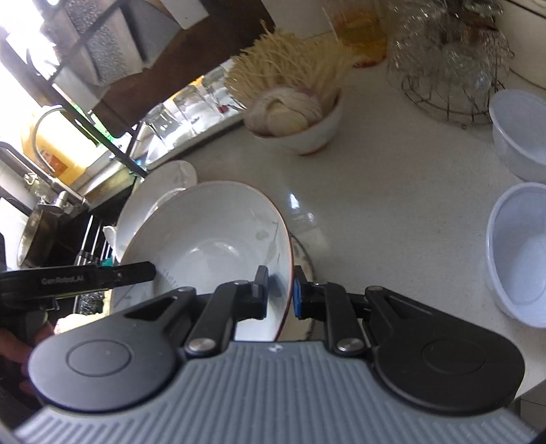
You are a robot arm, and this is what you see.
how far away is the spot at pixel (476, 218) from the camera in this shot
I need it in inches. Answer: 7.2 in
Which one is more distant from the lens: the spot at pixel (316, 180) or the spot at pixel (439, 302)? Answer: The spot at pixel (316, 180)
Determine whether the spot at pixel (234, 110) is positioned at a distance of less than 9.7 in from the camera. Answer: No
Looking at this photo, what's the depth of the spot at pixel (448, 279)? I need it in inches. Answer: 6.8 in
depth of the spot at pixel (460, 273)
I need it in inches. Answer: 6.7 in
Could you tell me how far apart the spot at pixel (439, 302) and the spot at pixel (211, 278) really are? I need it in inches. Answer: 7.4 in
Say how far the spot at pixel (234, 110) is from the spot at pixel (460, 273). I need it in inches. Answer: 15.7 in
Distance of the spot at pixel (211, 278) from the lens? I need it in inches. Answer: 7.3 in
